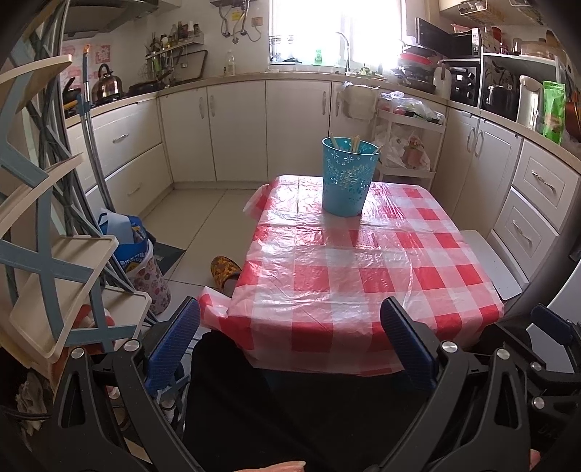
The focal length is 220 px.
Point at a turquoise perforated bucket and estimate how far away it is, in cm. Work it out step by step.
Location: (347, 178)
Edges: (322, 174), (372, 179)
Apparent size = sqrt((372 - 322)^2 + (179 - 174)^2) = 50 px
Real size: about 10.8 cm
Depth = focal length * real size / apparent size = 220 * 10.8 / 50 = 47.5 cm
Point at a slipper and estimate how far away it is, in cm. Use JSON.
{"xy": [224, 271], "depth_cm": 86.1}
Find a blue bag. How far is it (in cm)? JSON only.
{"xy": [126, 236], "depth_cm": 59.4}
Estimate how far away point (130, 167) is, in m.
1.011
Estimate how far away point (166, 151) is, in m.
1.335
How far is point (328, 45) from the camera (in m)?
1.257
